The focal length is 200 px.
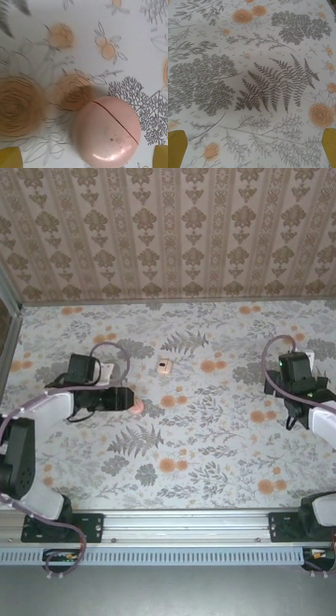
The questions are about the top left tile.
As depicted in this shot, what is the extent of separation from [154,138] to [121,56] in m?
0.075

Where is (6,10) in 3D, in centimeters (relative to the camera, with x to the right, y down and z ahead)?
(-5.0, -4.7, 12.7)

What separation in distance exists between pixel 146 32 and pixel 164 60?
0.099 feet

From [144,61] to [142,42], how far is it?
0.66 inches

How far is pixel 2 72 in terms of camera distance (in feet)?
0.407

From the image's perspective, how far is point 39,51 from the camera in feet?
0.439

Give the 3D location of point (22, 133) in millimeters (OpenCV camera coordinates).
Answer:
(-39, 32, 127)

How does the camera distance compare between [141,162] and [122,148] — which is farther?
[141,162]

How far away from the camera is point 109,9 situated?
0.158 meters

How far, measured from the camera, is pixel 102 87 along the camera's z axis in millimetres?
151

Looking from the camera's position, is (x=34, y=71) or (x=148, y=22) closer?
(x=34, y=71)

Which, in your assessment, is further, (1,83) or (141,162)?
(141,162)

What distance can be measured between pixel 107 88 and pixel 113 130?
4.0 centimetres

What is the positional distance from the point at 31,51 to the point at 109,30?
0.209ft

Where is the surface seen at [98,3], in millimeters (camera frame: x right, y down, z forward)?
(12, -63, 154)

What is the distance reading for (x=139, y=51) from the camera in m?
0.167

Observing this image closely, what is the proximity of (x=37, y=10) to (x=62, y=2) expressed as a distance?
0.066 feet

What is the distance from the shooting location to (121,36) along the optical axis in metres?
0.161

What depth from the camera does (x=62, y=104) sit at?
5.45 inches

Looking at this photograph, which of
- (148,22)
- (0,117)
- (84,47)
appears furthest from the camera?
(148,22)

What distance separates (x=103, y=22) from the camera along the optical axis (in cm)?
15.5

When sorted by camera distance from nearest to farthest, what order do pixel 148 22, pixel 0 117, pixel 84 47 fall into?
pixel 0 117 → pixel 84 47 → pixel 148 22

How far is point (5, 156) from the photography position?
0.261 feet
